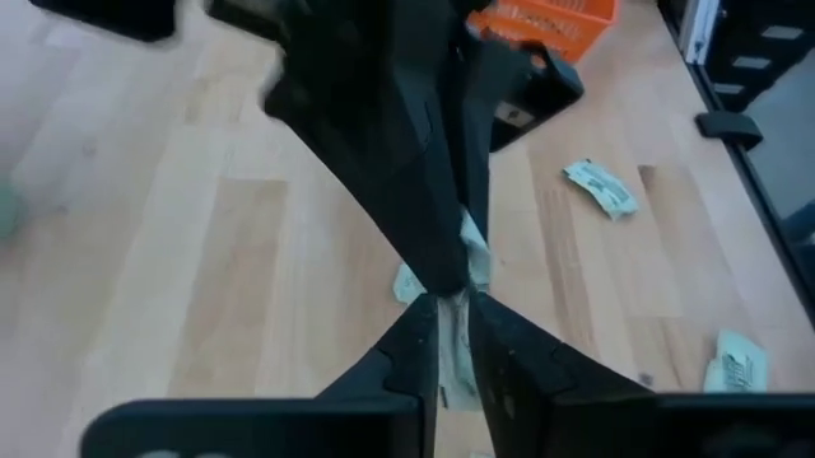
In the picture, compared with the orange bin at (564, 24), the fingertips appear lower.
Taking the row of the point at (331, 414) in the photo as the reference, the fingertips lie above it.
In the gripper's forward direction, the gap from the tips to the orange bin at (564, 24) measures 11.7 inches.
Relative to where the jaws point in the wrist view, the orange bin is 4.1 inches up.
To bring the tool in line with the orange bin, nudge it right.
